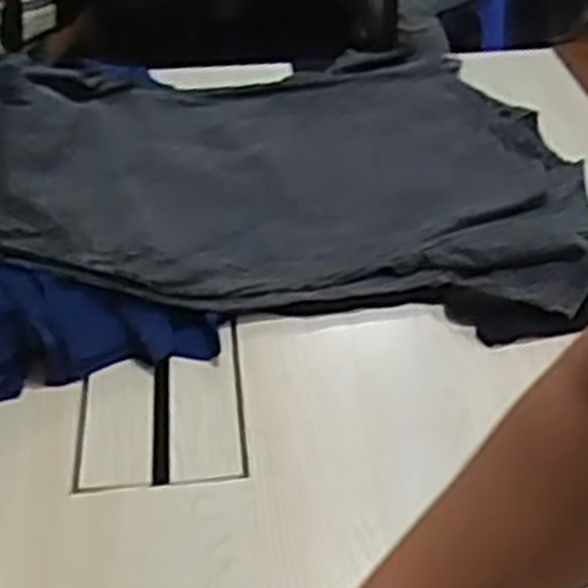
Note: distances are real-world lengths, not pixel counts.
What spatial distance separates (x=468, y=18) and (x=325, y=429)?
1848 millimetres

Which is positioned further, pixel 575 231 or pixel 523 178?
pixel 523 178

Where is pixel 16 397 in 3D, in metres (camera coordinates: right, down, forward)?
(-0.257, 0.097, 0.880)

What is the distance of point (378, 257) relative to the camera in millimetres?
1008

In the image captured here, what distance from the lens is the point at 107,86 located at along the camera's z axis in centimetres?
129.5

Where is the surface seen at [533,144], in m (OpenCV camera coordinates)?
(0.300, -0.187, 1.193)

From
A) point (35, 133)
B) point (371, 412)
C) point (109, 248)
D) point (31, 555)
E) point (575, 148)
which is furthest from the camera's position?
point (575, 148)

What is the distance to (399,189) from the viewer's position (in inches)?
44.22

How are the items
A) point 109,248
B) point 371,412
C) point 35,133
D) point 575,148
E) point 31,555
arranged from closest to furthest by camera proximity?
point 31,555, point 371,412, point 109,248, point 35,133, point 575,148

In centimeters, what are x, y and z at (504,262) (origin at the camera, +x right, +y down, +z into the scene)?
(21.6, -3.2, 96.7)

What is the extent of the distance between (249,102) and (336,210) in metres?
0.308

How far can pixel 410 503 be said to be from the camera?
2.489 ft

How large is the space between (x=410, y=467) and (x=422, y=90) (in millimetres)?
687

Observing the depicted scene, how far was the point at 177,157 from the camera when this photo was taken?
3.879ft

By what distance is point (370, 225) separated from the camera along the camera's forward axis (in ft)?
3.464

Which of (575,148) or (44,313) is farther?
(575,148)

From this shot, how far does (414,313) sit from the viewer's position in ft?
3.124

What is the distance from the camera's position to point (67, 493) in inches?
30.67

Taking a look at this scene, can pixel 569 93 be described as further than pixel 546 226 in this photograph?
Yes

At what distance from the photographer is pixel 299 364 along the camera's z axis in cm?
91.1

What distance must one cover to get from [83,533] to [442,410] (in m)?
0.331

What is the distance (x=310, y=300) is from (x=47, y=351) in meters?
0.266

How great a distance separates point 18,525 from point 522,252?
1.814 feet
